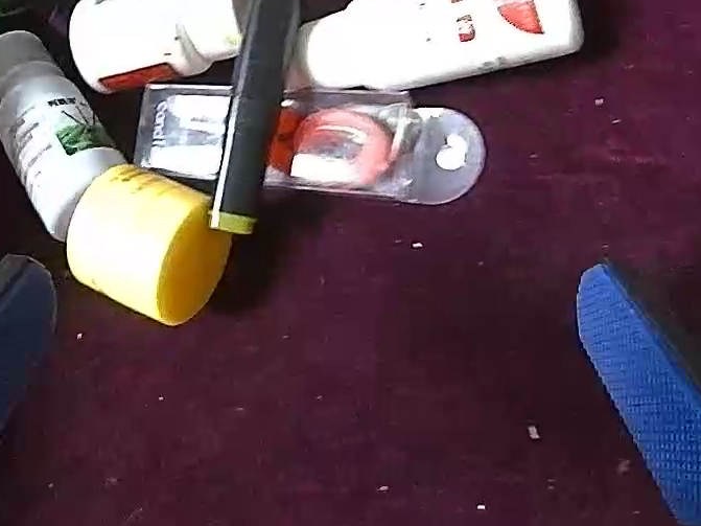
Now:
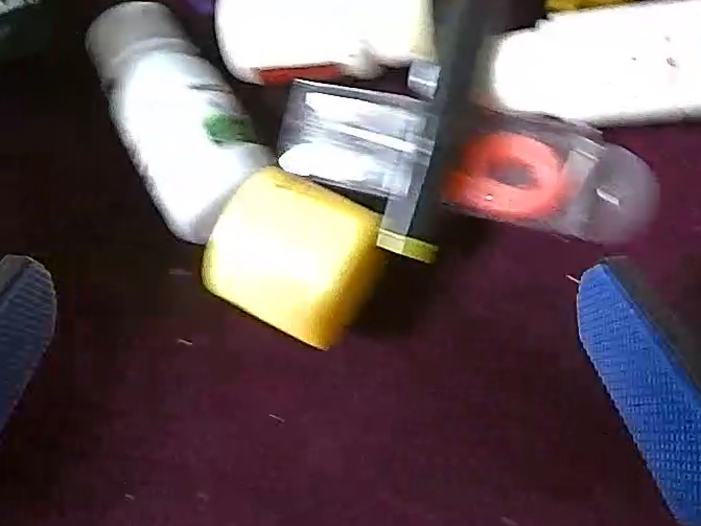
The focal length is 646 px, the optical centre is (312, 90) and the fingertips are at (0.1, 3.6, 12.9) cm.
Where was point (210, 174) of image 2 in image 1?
[67, 179]
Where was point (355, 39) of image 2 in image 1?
[182, 40]
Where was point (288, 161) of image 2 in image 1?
[142, 160]
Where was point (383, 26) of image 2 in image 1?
[205, 25]
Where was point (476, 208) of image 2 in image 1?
[301, 182]
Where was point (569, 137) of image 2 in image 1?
[388, 105]
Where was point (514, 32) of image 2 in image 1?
[330, 14]
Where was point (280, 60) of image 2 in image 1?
[119, 68]
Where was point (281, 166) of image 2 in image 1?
[132, 165]
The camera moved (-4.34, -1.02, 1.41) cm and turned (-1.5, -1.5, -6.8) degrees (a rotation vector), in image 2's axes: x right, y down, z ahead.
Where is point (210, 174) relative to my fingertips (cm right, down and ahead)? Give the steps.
Match in image 1: (67, 179)
Lens distortion: too large to triangulate
Estimated depth ≈ 17.1 cm
Right of the camera = (x - centre x) · depth / focal length = (210 - 312) · 17.1 / 646 = -2.7 cm
Down from the camera = (y - centre y) · depth / focal length = (174 - 90) · 17.1 / 646 = 2.2 cm
From the fingertips = (right, down, depth) - fingertips = (-2.7, 2.2, 17.1) - (0.1, 3.6, 12.9) = (-2.8, -1.4, 4.2) cm
Would the fingertips close on that exact spot? no
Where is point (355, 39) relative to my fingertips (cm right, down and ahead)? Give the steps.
Match in image 1: (182, 40)
Lens distortion: small
Corrected for the turn = (182, 40) rotated by (1.5, 1.5, 6.8) degrees = (207, 9)
Shift in x = 207 - 355 = -148 px
Pixels from centre = 207 - 312 = -105 px
Depth = (focal length · move right - pixels from centre · move ahead) / shift = (646 · (-4.34) - (-105) · 1.41) / (-148) = (-2803.64 - (-148.05)) / (-148) = -2655.59 / (-148) = 17.9 cm
Right of the camera = (x - centre x) · depth / focal length = (355 - 312) · 17.9 / 646 = 1.2 cm
Down from the camera = (y - centre y) · depth / focal length = (39 - 90) · 17.9 / 646 = -1.4 cm
From the fingertips = (right, down, depth) - fingertips = (1.2, -1.4, 17.9) - (0.1, 3.6, 12.9) = (1.1, -5.0, 5.0) cm
Would the fingertips close on that exact spot? no
